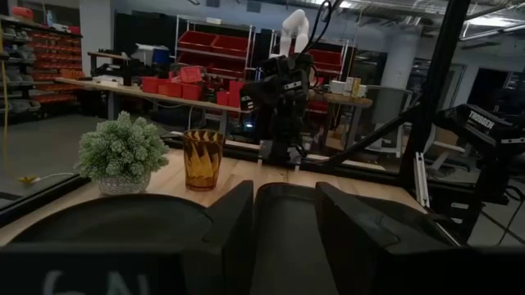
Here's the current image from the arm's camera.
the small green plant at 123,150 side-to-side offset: 24.6 centimetres left
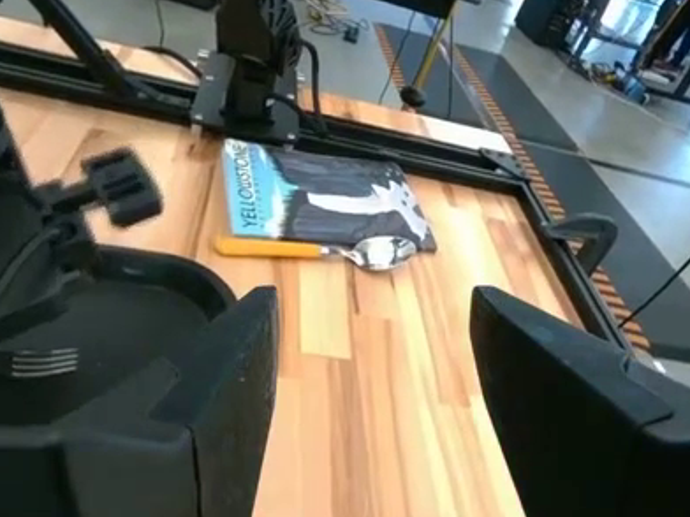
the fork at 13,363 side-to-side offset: 21.9 centimetres left
